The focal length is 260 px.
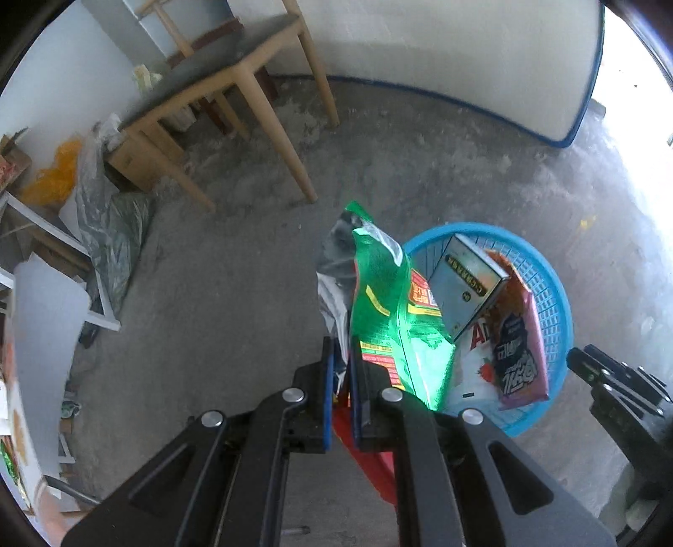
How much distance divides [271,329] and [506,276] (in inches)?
17.63

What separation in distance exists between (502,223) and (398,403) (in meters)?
0.544

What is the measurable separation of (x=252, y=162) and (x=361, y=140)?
0.352 m

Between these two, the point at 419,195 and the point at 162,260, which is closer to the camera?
the point at 419,195

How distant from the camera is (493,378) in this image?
226 mm

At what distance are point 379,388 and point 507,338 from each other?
20.8 centimetres

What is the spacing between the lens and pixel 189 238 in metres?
0.689

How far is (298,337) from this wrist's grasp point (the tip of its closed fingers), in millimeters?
383

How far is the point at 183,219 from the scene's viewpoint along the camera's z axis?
0.731 m

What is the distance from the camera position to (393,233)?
0.521 m

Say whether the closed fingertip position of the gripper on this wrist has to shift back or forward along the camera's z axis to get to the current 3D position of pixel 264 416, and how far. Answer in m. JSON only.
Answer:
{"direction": "back", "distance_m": 0.064}

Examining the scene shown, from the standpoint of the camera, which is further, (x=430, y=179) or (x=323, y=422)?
(x=430, y=179)

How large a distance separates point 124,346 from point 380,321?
913 millimetres

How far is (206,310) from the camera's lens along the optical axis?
58.1 cm

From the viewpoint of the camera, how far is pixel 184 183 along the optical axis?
22.62 inches

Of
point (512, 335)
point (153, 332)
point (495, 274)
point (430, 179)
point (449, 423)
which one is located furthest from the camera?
point (153, 332)

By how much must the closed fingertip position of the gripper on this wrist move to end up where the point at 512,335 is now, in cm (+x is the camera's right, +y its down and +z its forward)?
(17.5, 1.7, 8.1)

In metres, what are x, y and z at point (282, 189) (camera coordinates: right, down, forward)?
(-0.144, -0.249, 0.647)

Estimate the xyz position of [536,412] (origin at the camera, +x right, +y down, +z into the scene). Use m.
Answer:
(0.211, 0.137, 0.185)

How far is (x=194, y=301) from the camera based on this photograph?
602 mm

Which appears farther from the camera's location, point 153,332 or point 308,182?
point 153,332

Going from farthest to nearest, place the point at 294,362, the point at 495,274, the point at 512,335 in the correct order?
the point at 294,362
the point at 512,335
the point at 495,274

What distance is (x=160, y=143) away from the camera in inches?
32.15

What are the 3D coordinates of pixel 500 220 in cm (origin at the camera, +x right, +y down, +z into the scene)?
(35.6, -13.6, 46.8)

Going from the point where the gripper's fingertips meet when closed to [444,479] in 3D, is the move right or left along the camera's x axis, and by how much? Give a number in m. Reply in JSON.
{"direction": "right", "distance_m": 0.025}

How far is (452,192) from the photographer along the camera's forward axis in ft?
1.704

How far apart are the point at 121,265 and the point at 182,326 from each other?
1.324 feet
